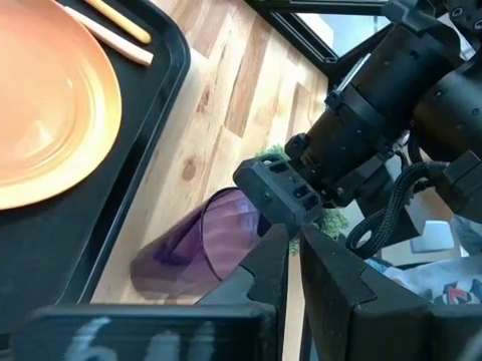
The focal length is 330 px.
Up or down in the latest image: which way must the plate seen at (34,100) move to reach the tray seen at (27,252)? down
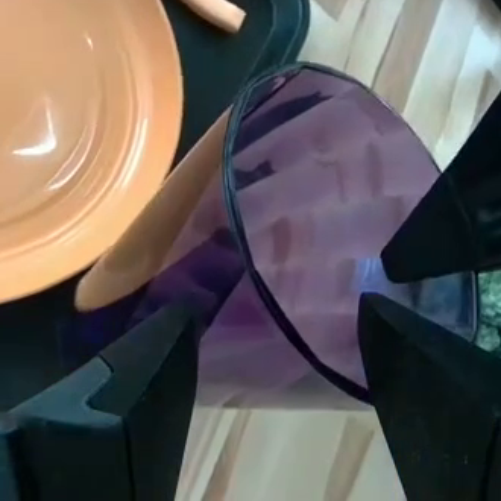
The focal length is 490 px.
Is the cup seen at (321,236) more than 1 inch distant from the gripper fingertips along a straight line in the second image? yes
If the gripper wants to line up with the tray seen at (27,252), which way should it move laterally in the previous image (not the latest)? left
